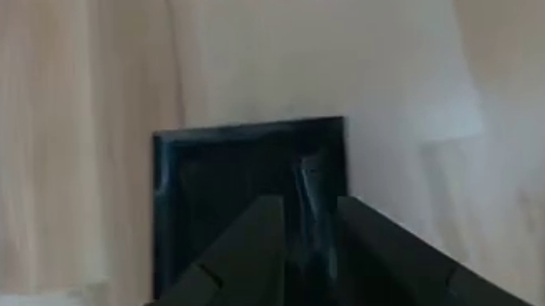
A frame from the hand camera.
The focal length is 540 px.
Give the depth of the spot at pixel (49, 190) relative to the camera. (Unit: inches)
Its depth is about 7.8 in.

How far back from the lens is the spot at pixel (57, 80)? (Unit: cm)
Depth: 20.4 cm.

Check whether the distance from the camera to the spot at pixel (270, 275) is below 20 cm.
yes

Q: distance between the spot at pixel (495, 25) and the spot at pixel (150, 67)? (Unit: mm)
Somewhere around 121 mm.

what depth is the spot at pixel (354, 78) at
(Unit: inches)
The spot at pixel (354, 78) sits about 7.2 in away.

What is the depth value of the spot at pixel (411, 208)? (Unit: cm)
Maybe 17.3 cm.

